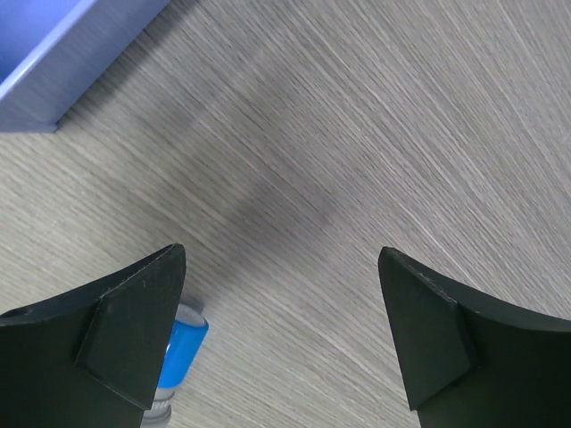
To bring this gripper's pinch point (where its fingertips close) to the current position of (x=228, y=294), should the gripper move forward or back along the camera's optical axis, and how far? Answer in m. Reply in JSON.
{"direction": "forward", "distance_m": 0.037}

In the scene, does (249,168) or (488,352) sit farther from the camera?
(249,168)

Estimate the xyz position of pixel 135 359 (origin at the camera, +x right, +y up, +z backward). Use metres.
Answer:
(-0.045, -0.044, -0.103)

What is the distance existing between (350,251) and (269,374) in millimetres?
86

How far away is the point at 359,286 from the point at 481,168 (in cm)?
11.0

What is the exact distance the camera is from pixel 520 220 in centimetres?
24.1

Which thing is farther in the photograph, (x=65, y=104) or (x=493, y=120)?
(x=493, y=120)

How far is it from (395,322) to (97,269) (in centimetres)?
13.5

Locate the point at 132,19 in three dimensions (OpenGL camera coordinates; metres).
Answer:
(-0.055, 0.070, -0.124)

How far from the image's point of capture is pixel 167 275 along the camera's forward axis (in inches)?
5.11

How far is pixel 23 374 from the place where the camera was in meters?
0.060

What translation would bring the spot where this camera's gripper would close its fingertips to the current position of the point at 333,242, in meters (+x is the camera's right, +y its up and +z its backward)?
(0.029, 0.002, -0.050)

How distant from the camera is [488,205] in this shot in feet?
0.754

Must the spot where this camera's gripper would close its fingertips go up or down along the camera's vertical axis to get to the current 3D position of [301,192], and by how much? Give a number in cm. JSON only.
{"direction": "up", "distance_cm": 3.0}

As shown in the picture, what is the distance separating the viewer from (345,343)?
215 mm

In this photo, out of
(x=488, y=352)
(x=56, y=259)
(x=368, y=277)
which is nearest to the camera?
(x=488, y=352)

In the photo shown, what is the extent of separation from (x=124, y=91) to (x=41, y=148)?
1.69 inches

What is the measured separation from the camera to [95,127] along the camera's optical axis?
0.505 feet

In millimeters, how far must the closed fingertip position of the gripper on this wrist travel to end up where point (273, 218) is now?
40

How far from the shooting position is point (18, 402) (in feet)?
0.205

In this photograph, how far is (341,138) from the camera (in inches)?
7.48

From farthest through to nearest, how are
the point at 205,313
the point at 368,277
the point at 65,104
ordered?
the point at 368,277
the point at 205,313
the point at 65,104

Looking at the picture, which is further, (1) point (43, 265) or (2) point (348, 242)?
(2) point (348, 242)

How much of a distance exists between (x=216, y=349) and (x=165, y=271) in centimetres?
8.2

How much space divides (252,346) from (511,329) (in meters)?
0.156

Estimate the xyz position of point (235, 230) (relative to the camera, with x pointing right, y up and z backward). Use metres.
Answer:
(-0.027, -0.009, -0.181)

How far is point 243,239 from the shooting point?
18.3 cm
